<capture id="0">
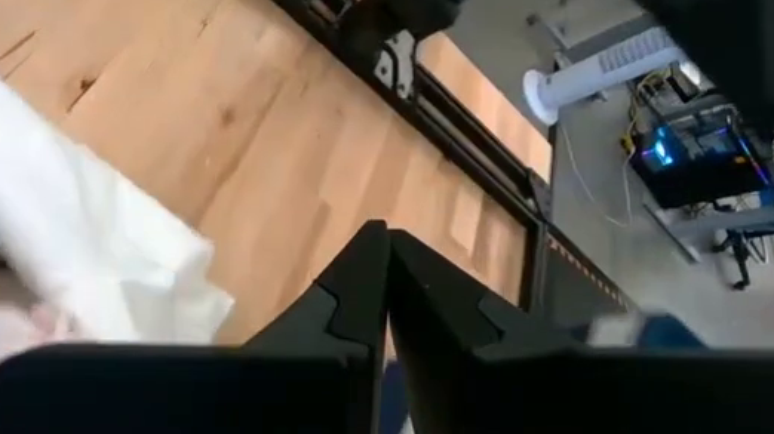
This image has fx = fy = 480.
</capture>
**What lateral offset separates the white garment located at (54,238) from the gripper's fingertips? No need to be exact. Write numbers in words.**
Left: one hundred fifty-four millimetres.

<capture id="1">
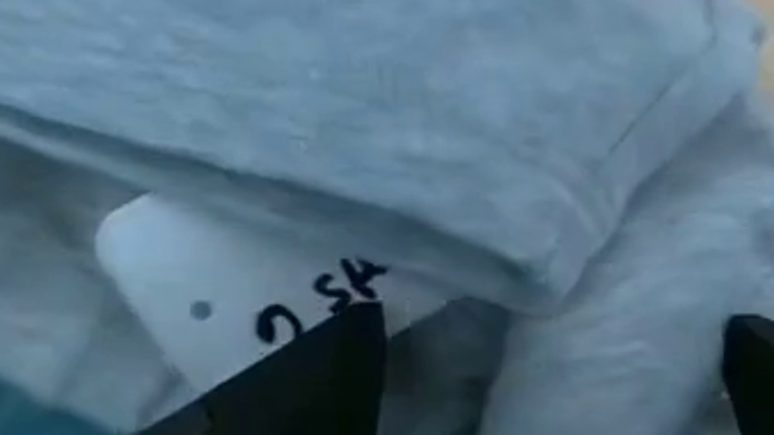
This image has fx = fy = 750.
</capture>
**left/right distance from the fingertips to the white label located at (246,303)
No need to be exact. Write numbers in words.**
Left: forty-three millimetres.

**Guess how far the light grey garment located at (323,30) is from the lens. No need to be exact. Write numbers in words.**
Ninety-three millimetres.

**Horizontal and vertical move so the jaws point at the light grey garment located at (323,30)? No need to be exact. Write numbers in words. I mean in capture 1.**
Left: thirty millimetres, up: forty-seven millimetres.

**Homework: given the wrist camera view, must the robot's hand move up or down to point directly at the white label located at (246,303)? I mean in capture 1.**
Up.

